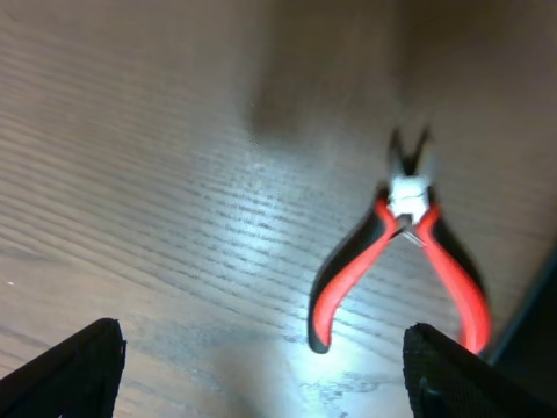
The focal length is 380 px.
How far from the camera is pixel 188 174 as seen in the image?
17.2 cm

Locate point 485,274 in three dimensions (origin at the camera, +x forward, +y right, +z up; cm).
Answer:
(16.8, 9.1, -2.9)

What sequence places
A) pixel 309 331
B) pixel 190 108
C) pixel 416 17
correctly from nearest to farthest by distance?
pixel 416 17 → pixel 190 108 → pixel 309 331

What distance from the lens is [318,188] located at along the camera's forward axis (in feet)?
0.54

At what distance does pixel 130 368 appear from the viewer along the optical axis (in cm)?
22.1

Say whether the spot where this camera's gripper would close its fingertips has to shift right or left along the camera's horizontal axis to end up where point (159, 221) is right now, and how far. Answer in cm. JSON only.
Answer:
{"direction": "left", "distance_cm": 5.4}

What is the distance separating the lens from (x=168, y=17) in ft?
0.49

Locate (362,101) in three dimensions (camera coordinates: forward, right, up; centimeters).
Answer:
(15.1, 3.3, 4.3)

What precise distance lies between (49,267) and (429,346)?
0.20m

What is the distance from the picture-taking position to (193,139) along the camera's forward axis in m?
0.17

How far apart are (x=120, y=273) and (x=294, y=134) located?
118 mm

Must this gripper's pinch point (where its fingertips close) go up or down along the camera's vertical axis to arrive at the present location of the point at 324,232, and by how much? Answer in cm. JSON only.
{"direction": "up", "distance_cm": 2.3}

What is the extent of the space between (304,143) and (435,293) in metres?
0.09

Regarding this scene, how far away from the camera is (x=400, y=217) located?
0.16 m

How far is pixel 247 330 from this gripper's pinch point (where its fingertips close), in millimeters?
108

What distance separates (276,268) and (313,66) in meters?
0.09

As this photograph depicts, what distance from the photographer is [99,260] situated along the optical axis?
0.20 m

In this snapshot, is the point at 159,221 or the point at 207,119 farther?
the point at 159,221

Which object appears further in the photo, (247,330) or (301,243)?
(247,330)

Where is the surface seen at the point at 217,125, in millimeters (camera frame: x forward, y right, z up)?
(162, -27, 36)

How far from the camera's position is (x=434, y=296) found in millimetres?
176

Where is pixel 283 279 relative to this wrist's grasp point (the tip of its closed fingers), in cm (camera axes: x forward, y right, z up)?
(8.9, 0.7, 0.0)

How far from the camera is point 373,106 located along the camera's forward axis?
0.15 meters

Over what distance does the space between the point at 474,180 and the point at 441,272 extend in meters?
0.04

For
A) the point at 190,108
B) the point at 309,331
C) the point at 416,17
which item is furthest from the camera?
the point at 309,331

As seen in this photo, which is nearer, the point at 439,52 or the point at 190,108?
the point at 439,52

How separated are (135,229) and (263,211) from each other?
67 millimetres
